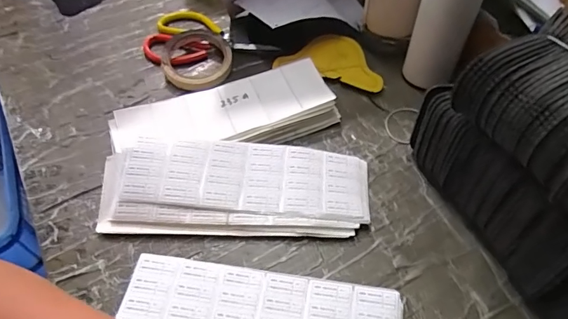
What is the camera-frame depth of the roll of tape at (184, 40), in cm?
58.6
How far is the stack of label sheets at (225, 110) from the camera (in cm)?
51.8
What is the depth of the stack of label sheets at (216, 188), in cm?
45.8
